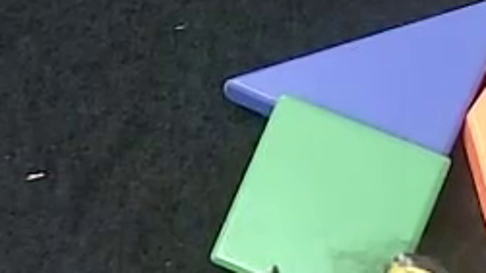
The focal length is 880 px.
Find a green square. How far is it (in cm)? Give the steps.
Position in the image: (334, 200)
Opposite edges: (247, 174), (416, 247)
Size in the image = √((416 − 247)² + (247 − 174)²) = 184 px
Actual size ≈ 3.3 cm
Depth = focal length × actual size ÷ size in the image = 880 × 3.3 ÷ 184 = 15.8 cm
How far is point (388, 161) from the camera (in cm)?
16.1
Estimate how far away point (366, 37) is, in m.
0.189
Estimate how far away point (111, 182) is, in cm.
17.4
